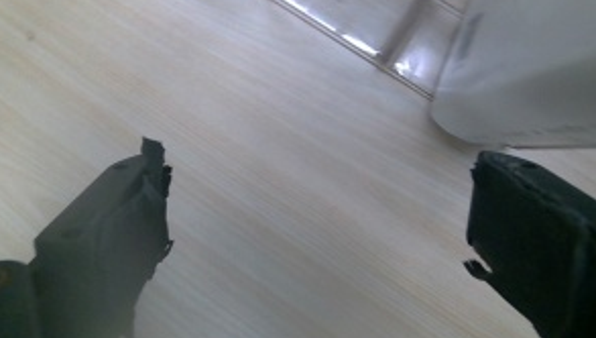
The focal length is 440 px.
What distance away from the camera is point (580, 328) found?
7.0cm

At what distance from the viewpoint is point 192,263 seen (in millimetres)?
249

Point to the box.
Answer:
(582, 31)

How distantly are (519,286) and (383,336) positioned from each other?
172 mm

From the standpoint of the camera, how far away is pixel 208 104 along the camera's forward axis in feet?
0.806

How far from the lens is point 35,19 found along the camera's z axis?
0.254 meters

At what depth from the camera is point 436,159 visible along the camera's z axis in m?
0.235

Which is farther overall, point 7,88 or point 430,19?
point 7,88

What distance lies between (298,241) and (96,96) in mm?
143

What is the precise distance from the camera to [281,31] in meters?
0.241

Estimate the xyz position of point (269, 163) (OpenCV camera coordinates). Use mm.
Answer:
(-16, -3, 243)

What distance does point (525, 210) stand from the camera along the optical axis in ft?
0.266

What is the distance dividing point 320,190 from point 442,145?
68 mm

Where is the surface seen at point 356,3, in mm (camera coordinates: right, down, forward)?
(32, -89, 236)

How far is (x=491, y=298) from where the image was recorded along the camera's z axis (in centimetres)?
23.5

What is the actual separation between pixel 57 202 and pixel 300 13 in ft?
0.583

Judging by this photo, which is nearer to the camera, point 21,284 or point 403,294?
point 21,284

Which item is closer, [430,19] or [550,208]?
[550,208]
